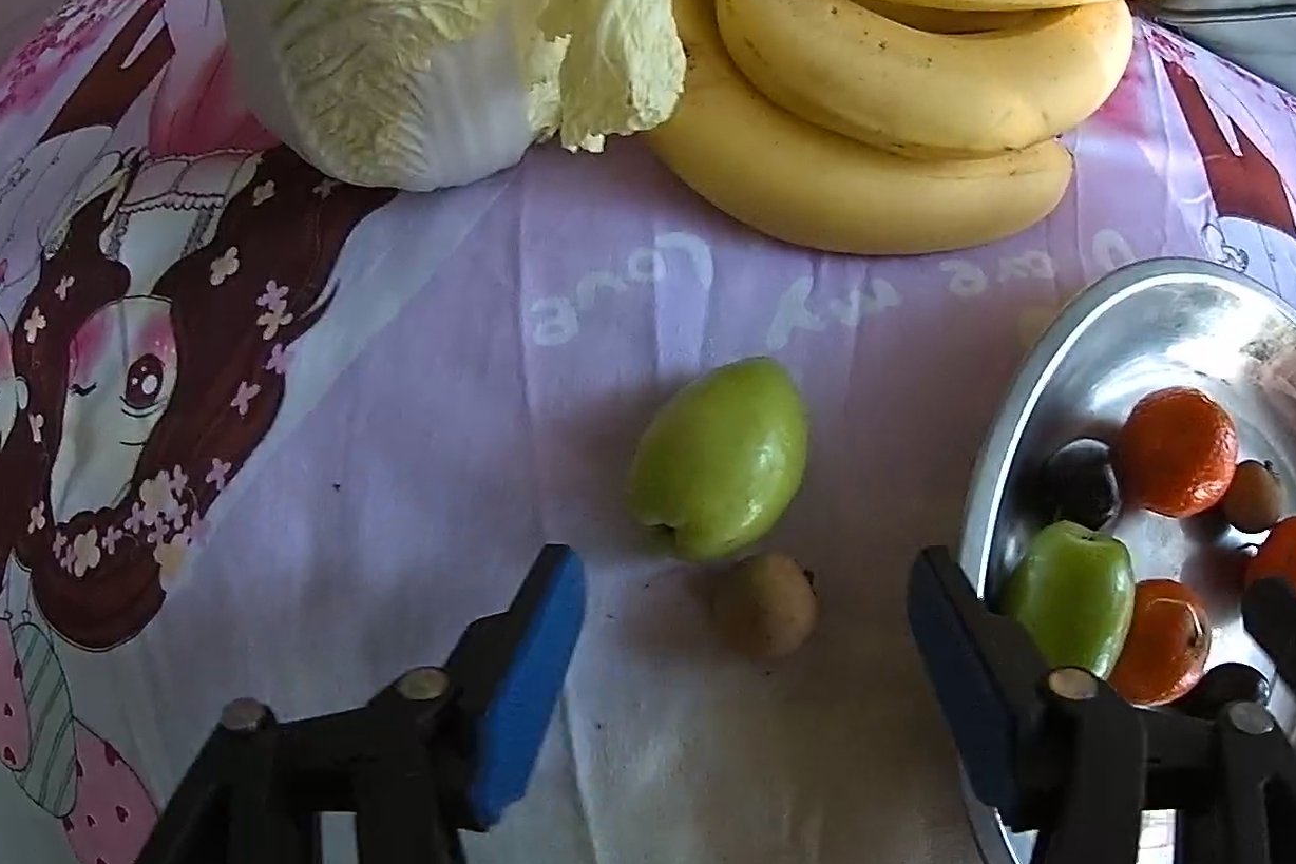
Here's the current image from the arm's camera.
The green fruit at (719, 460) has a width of 0.045m.
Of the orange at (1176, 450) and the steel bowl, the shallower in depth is the orange.
